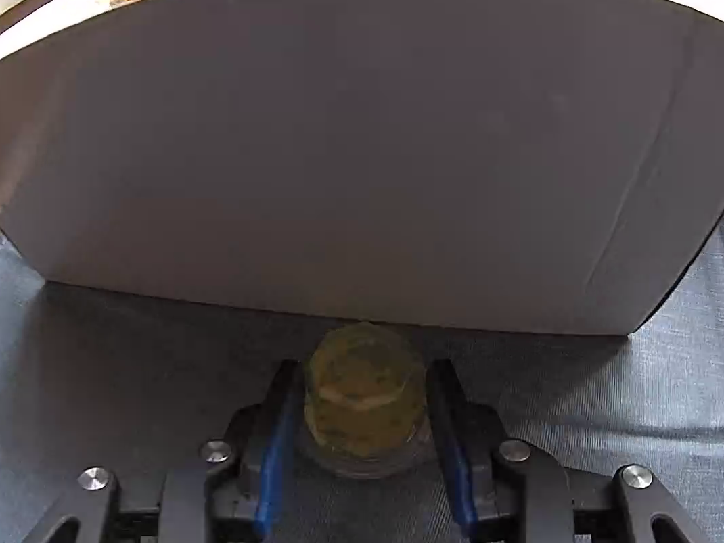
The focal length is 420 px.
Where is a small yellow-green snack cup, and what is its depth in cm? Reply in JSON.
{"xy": [366, 400], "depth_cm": 11.5}
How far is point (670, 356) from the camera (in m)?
0.128
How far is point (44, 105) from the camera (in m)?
0.088
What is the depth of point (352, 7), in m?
0.066
